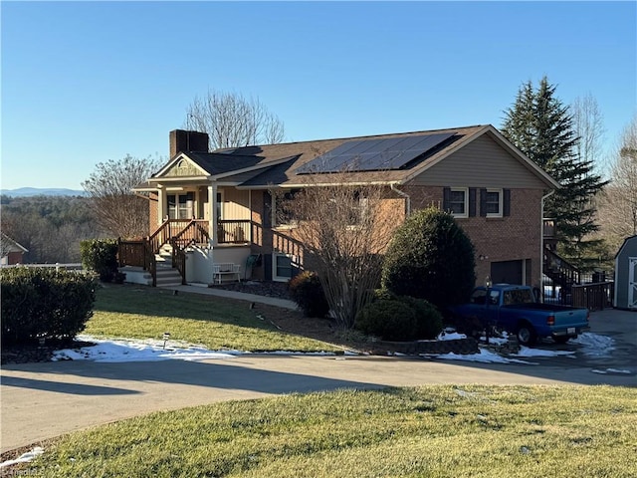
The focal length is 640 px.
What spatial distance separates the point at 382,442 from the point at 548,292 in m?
27.0

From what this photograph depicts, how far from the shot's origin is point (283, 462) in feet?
18.3

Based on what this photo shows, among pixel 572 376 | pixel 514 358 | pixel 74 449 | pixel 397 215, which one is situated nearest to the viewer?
pixel 74 449

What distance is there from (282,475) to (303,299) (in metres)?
12.3

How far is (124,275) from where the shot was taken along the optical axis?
2480 centimetres

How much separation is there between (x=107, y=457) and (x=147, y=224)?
33985mm

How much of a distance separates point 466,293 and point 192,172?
13.2 m

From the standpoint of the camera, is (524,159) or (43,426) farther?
(524,159)

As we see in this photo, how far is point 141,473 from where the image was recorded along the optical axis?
530 cm

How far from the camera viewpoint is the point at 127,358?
1083 cm

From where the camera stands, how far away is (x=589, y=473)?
17.9 ft

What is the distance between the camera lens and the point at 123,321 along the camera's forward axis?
1493 cm

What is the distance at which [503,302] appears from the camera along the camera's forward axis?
18047mm

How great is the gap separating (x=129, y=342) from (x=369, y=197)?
7161mm

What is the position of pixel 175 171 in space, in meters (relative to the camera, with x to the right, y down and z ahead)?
(-6.11, -2.88, 27.45)

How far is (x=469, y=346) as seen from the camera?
50.2 ft

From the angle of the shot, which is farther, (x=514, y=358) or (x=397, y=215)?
(x=397, y=215)

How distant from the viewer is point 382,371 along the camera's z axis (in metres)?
11.2

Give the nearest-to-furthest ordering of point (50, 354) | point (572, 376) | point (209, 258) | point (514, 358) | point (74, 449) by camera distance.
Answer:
point (74, 449) → point (50, 354) → point (572, 376) → point (514, 358) → point (209, 258)

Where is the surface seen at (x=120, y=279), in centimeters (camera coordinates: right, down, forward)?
(-761, 155, 2472)

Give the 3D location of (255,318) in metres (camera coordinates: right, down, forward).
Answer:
(-1.66, 2.08, 16.83)

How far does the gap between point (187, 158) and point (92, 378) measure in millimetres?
18395

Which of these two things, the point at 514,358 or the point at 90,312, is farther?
the point at 514,358
